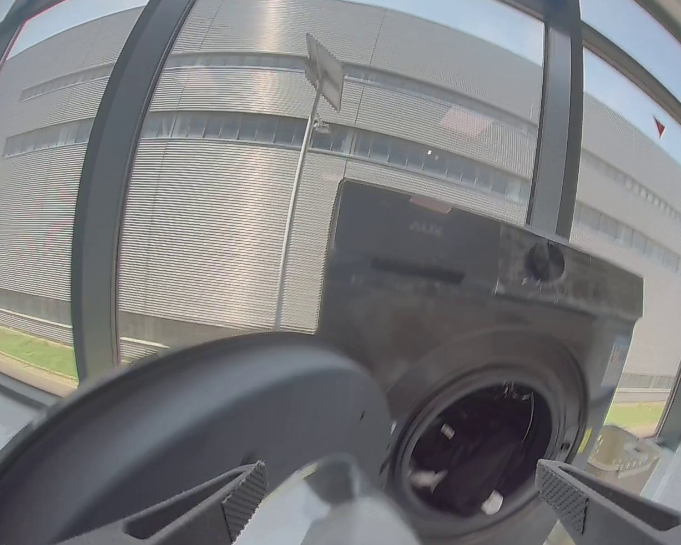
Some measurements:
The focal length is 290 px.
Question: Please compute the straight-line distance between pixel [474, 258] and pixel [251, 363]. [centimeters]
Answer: around 30.5 cm

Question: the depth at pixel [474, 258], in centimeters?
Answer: around 34.1 cm

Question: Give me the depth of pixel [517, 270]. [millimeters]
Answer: around 344 mm

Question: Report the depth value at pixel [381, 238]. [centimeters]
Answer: around 33.5 cm

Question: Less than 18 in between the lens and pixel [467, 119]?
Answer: no

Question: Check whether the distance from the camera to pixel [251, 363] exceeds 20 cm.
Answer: no

